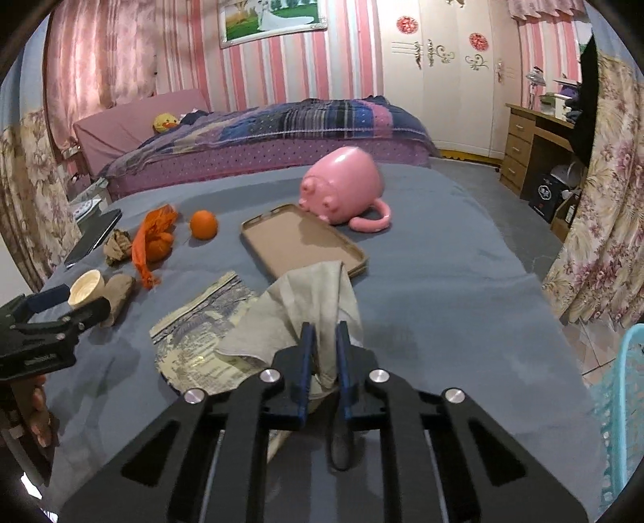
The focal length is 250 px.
- the point at (278, 398) camera distance (centimeters): 7.0
- range the point at (209, 144) to the point at (352, 457) (centimeters): 134.2
- distance camera to the point at (209, 144) (centimeters): 106.8
- the point at (352, 457) depth (centimeters): 10.0
- the point at (276, 318) distance from the point at (278, 398) (centimeters): 7.6
- the point at (287, 405) z distance from camera (centimeters): 6.8
- the point at (406, 330) range from camera (centimeters): 15.9
